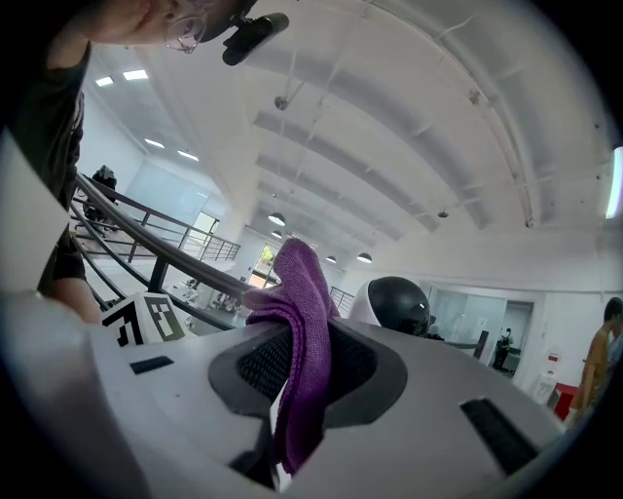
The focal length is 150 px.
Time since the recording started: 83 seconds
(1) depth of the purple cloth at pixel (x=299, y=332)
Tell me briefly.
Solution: 0.09 meters from the camera.
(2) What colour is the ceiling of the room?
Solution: White
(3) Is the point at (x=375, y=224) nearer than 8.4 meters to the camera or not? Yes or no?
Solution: Yes.
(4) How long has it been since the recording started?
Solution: It has been 83 seconds since the recording started.
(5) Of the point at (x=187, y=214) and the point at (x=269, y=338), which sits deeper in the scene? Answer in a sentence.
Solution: It's the point at (x=187, y=214).
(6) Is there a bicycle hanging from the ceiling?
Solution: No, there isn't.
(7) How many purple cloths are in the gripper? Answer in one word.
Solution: One
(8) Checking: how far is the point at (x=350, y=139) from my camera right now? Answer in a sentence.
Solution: That's 2.55 meters.
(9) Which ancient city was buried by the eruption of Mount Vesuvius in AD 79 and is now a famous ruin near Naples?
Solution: Pompeii
